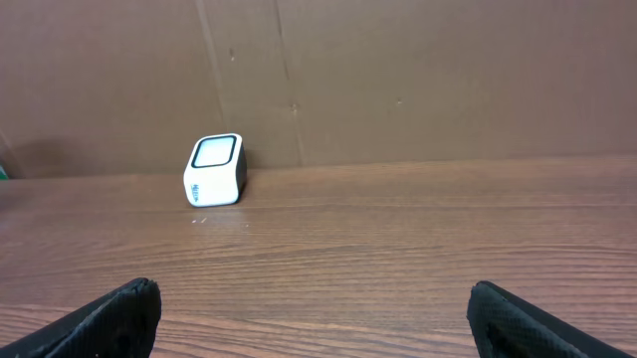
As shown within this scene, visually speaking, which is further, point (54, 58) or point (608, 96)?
point (54, 58)

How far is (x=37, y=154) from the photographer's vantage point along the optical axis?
2.627ft

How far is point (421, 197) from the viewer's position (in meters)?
0.49

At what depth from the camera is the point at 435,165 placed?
23.14 inches

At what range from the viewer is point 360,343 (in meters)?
0.28

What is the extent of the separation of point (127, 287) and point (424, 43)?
546 millimetres

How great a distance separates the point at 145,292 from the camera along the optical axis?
88 mm

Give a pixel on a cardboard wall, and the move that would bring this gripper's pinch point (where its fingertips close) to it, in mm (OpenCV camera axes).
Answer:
[398, 80], offset (142, -202, 456)

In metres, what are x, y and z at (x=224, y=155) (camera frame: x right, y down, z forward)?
(-0.158, -0.038, 0.558)

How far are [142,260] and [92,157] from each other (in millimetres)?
475

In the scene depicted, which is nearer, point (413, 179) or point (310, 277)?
point (310, 277)

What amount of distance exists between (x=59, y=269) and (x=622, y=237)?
0.71 m

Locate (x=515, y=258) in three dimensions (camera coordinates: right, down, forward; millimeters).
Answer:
(220, 89, 354)

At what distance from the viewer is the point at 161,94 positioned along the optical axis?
653mm

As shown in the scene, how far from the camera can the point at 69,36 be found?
0.64 metres

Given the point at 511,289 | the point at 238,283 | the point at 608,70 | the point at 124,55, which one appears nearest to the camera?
the point at 511,289

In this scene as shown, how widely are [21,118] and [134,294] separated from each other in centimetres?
95.4

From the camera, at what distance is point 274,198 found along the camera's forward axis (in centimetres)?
55.3
